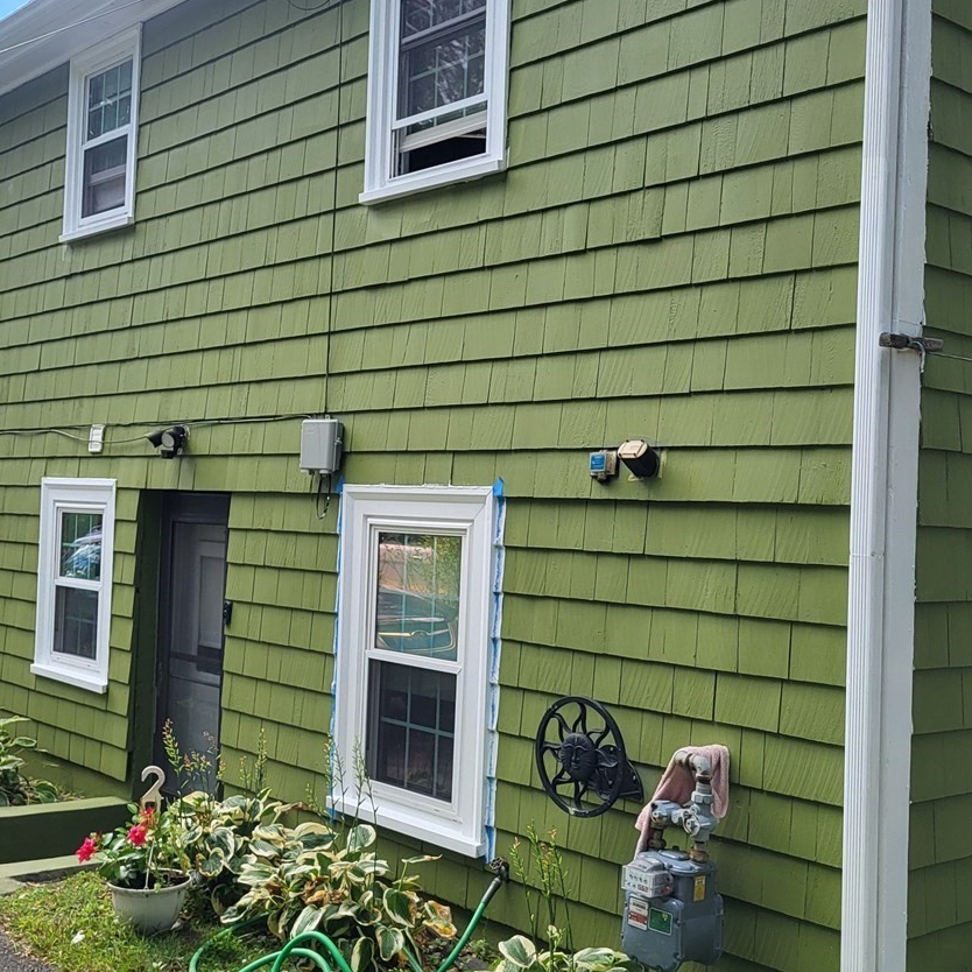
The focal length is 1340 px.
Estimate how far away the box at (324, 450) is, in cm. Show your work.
Endpoints: (322, 417), (322, 475)
Physical span ≈ 25.8 cm
Span in pixels = 475 − 417 = 58 px
Distance from the camera = focal length × physical span / span in pixels = 1340 × 25.8 / 58 = 596.1 cm
